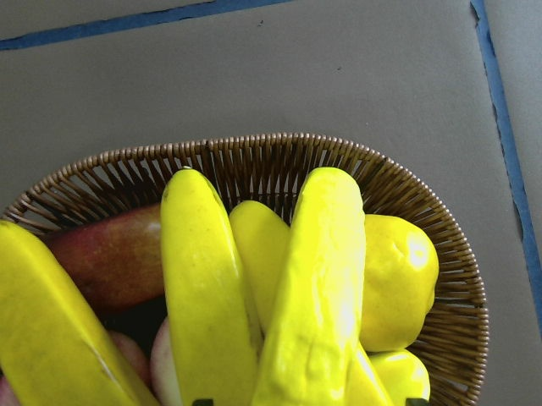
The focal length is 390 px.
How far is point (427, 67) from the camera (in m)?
0.283
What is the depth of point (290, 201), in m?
0.265
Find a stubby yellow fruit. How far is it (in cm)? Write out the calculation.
Pixel: (401, 261)
Endpoints: (397, 349), (402, 219)
Size in the image = sqrt((402 - 397)^2 + (349 - 219)^2) = 130 px
True size ≈ 7.0 cm
Depth = focal length * true size / size in the image = 390 * 7.0 / 130 = 21.0 cm
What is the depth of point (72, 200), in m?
0.241
